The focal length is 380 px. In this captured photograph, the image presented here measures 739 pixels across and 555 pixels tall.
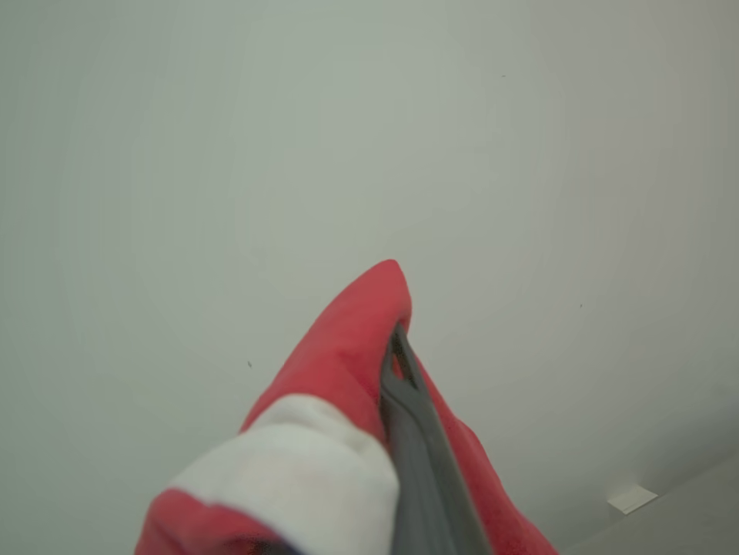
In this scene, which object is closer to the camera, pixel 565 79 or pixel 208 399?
pixel 208 399

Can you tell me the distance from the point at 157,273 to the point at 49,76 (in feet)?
0.871

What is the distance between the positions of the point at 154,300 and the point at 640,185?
771 millimetres

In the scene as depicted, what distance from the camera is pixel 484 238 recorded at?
1.875ft

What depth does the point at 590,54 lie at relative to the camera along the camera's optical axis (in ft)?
1.983

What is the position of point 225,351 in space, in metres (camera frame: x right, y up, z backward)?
(-0.192, -0.099, -0.503)

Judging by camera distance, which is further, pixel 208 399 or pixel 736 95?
pixel 736 95

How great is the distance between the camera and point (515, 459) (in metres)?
0.579

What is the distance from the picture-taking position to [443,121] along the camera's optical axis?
55.9 cm

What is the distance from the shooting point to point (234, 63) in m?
0.507

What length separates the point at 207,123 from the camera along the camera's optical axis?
50.1 cm

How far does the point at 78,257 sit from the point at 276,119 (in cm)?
30.3

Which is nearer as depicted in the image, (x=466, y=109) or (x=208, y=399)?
(x=208, y=399)

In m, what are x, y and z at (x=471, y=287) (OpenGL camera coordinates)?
(0.153, -0.015, -0.566)

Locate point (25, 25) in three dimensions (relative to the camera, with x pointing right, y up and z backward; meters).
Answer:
(-0.416, 0.304, -0.460)

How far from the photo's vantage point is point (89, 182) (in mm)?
476

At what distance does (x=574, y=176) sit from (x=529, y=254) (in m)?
0.149

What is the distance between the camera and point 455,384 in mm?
559

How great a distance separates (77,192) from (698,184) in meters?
0.959

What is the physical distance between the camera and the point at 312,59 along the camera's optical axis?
0.525 metres

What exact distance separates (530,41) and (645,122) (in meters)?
0.243
